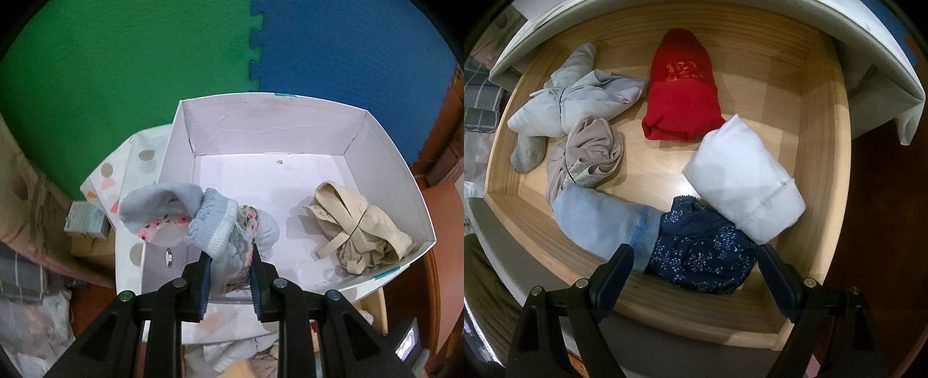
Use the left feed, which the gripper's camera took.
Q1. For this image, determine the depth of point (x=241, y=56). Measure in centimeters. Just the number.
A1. 30.9

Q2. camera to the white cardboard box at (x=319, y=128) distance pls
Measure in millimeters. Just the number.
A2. 257

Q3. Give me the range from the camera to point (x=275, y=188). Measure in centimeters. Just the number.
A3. 26.7

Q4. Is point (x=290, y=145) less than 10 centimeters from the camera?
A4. No

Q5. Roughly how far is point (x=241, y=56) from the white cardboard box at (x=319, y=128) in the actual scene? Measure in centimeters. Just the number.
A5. 24.4

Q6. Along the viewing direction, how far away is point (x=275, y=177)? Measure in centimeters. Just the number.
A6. 27.7

